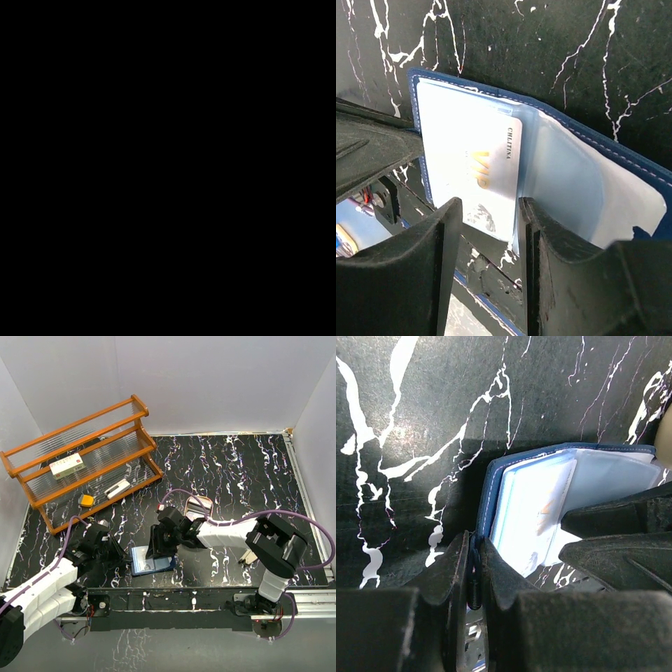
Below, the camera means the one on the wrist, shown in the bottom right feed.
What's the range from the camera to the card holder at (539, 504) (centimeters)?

Estimated at 16.6 cm.

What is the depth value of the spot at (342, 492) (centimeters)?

Roughly 9.9 cm.

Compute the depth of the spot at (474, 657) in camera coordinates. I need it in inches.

Approximately 10.1 in.

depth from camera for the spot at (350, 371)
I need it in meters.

The spot at (350, 371) sits about 0.083 m away.

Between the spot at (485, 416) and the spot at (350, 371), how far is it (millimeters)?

Straight line: 59 mm.

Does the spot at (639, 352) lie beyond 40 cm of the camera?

nope

